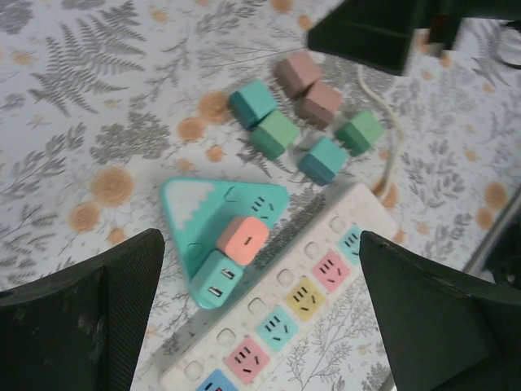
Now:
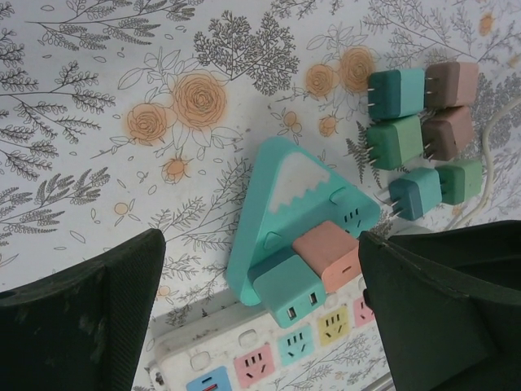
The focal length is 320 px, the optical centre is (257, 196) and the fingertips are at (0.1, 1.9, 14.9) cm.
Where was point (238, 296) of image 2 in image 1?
[200, 305]
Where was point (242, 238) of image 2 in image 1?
[179, 260]
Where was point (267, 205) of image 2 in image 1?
[174, 227]
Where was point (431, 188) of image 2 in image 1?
[331, 150]
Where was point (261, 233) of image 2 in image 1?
[182, 248]
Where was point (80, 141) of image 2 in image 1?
[47, 248]
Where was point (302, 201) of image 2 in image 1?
[201, 211]
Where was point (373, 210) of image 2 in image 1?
[278, 192]
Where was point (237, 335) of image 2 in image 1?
[214, 337]
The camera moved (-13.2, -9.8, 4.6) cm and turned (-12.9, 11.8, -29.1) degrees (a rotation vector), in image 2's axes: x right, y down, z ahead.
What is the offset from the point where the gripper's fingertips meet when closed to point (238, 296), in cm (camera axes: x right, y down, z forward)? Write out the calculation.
In image 1: (200, 305)
Lens distortion: small
With the camera's turn undone = (200, 305) rotated by (12.9, -11.8, 29.1) degrees = (104, 178)
Disparity in x = 104 - 238 = -134 px
Pixels from centre = 104 - 257 = -153 px
Depth = (focal length * move right - pixels from centre * move ahead) / disparity = (320 * (-13.2) - (-153) * 4.6) / (-134) = (-4224 - (-703.8)) / (-134) = -3520.2 / (-134) = 26.3 cm
Right of the camera = (x - centre x) * depth / focal length = (238 - 257) * 26.3 / 320 = -1.6 cm
Down from the camera = (y - centre y) * depth / focal length = (296 - 196) * 26.3 / 320 = 8.2 cm
From the fingertips = (right, down, depth) - fingertips = (-1.6, 8.2, 26.3) - (0.1, 1.9, 14.9) = (-1.7, 6.3, 11.4) cm
Would the fingertips close on that exact spot? no
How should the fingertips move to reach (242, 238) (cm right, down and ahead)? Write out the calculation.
In image 1: (179, 260)
Lens distortion: small
With the camera's turn undone = (179, 260) rotated by (12.9, -11.8, 29.1) degrees = (103, 125)
Disparity in x = 103 - 242 = -139 px
Pixels from centre = 103 - 257 = -154 px
Depth = (focal length * move right - pixels from centre * move ahead) / disparity = (320 * (-13.2) - (-154) * 4.6) / (-139) = (-4224 - (-708.4)) / (-139) = -3515.6 / (-139) = 25.3 cm
Right of the camera = (x - centre x) * depth / focal length = (242 - 257) * 25.3 / 320 = -1.2 cm
Down from the camera = (y - centre y) * depth / focal length = (238 - 196) * 25.3 / 320 = 3.3 cm
From the fingertips = (right, down, depth) - fingertips = (-1.2, 3.3, 25.3) - (0.1, 1.9, 14.9) = (-1.3, 1.4, 10.4) cm
Would the fingertips close on that exact spot? no
